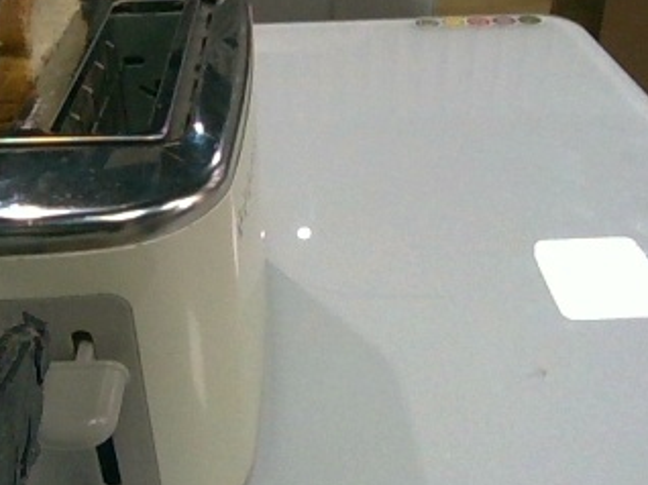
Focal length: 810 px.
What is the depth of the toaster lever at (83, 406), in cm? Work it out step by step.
Real span ≈ 3.5 cm
Opposite edges: (79, 451), (91, 341)
Span in pixels = sqrt((91 - 79)^2 + (451 - 341)^2) = 111 px
Distance from the camera = focal length * real span / span in pixels = 810 * 3.5 / 111 = 25.5 cm
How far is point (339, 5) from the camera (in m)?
1.046
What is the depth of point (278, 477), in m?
0.389
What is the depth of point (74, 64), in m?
0.372
